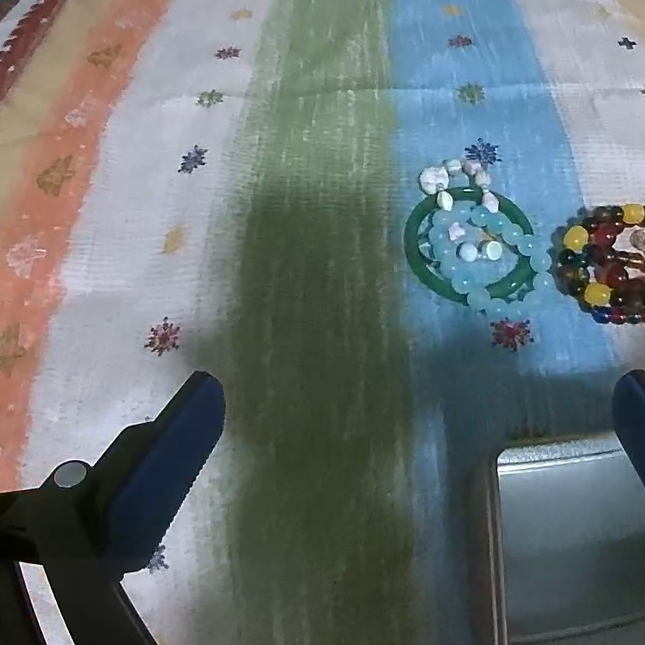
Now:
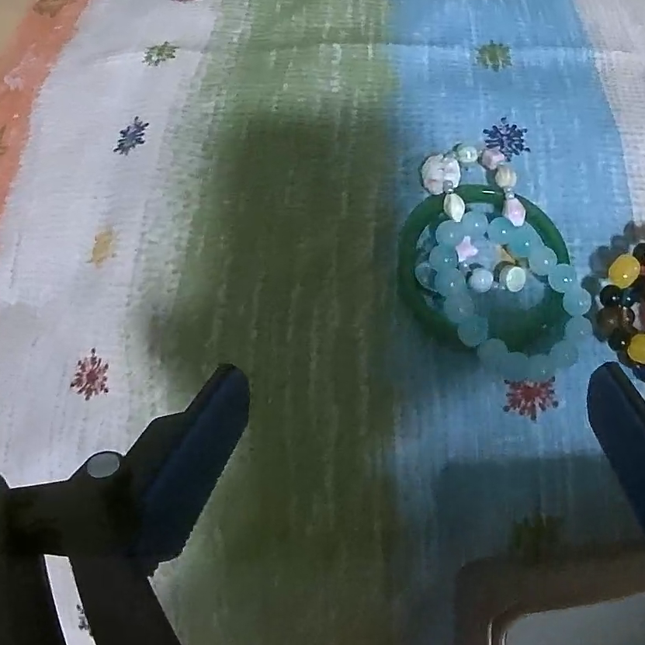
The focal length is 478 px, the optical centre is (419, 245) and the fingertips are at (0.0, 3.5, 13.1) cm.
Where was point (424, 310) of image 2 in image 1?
[427, 274]
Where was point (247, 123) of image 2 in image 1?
[285, 150]
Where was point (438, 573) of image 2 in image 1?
[449, 470]
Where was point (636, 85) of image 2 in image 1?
[584, 107]
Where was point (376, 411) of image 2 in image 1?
[394, 344]
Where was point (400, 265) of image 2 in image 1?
[406, 244]
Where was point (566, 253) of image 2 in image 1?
[531, 230]
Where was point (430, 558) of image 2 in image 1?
[442, 458]
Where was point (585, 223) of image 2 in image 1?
[547, 209]
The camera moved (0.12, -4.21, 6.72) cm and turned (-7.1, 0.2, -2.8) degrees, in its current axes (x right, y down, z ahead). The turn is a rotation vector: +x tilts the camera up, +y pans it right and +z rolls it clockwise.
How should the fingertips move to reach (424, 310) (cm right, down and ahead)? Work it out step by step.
Match in image 1: (427, 274)
Lens distortion: small
With the camera's turn undone = (427, 274) rotated by (7.1, -0.2, 2.8) degrees = (425, 215)
Parallax in y = 215 - 310 = -95 px
Pixels from centre = 215 - 245 = -30 px
Depth = (focal length × move down - pixels from centre × move ahead) / parallax = (478 × (-4.21) - (-30) × 6.72) / (-95) = (-2012.38 - (-201.6)) / (-95) = -1810.78 / (-95) = 19.1 cm
Right of the camera = (x - centre x) × depth / focal length = (424 - 419) × 19.1 / 478 = 0.2 cm
Down from the camera = (y - centre y) × depth / focal length = (310 - 245) × 19.1 / 478 = 2.6 cm
Offset = (right, down, depth) - fingertips = (0.2, 2.6, 19.1) - (0.0, 3.5, 13.1) = (0.2, -0.9, 6.0) cm
If I closed now, would that point be between the fingertips? no
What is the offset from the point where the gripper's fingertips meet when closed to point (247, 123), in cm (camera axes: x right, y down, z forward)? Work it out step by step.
Match in image 1: (285, 150)
Lens distortion: large, but it mostly cancels out here
With the camera's turn undone = (285, 150) rotated by (7.1, -0.2, 2.8) degrees = (285, 80)
Parallax in y = 80 - 123 = -43 px
Pixels from centre = 80 - 245 = -165 px
Depth = (focal length × move down - pixels from centre × move ahead) / parallax = (478 × (-4.21) - (-165) × 6.72) / (-43) = (-2012.38 - (-1108.8)) / (-43) = -903.58 / (-43) = 21.0 cm
Right of the camera ≈ -8.1 cm
Down from the camera ≈ -5.7 cm
Offset = (right, down, depth) - fingertips = (-8.1, -5.7, 21.0) - (0.0, 3.5, 13.1) = (-8.1, -9.2, 7.9) cm
If I closed now, would that point be between the fingertips? no
